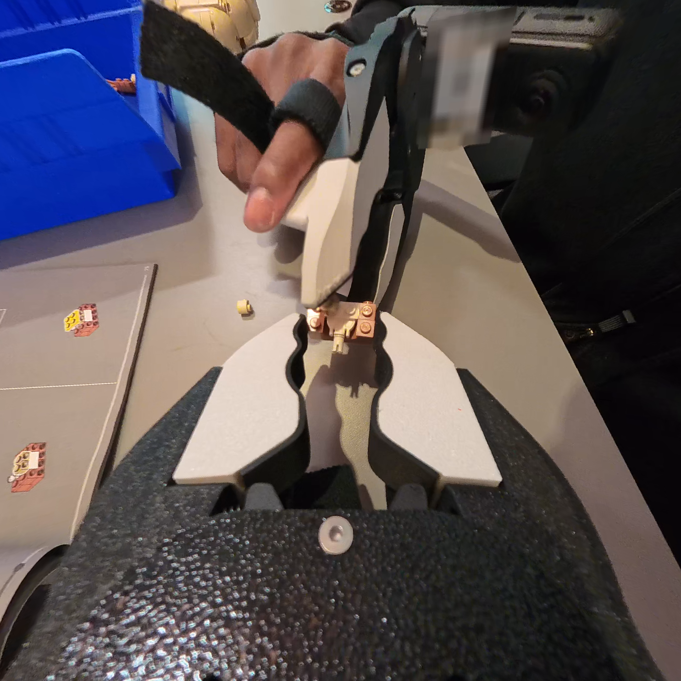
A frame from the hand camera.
(1) Please give distance of the surface at [649, 436] from the surface at [400, 621]. Write numbers in words.
Solution: Twenty-two centimetres
(2) From the viewpoint of this shot, is the surface at [651, 340] under 8.6 centimetres away?
Solution: Nope
(3) depth from camera for the surface at [111, 235]
Write numbers in words.
Solution: Twenty-three centimetres
(4) Depth to the surface at [649, 436], please. Write numbers in words.
Solution: Seventeen centimetres
(5) Roughly how far is the surface at [111, 235] from the surface at [464, 500] in the actual scene? Write numbers in words.
Solution: Thirty centimetres
